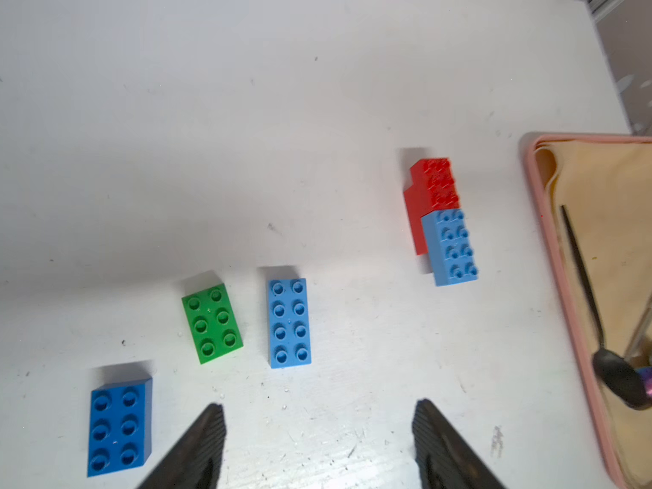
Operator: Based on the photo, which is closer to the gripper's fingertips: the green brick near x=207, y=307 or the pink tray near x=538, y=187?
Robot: green brick
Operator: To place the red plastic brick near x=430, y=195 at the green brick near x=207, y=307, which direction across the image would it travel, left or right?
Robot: left
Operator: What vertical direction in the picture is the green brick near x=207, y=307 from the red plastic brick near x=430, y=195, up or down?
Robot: down
